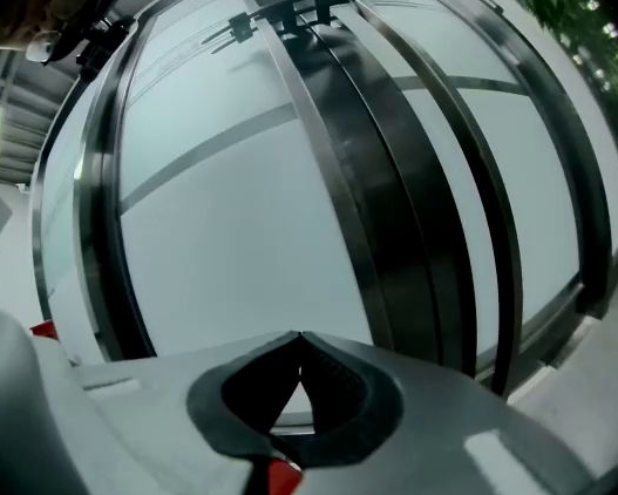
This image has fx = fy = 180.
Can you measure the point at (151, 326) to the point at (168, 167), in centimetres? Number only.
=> 41.4
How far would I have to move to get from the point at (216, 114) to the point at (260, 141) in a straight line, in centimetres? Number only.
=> 15.4
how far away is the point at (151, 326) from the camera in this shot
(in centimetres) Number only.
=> 35.4
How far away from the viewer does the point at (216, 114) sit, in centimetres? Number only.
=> 31.5
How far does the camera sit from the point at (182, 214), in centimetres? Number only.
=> 32.6
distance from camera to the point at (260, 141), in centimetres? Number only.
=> 30.1
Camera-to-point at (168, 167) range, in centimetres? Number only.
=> 33.0
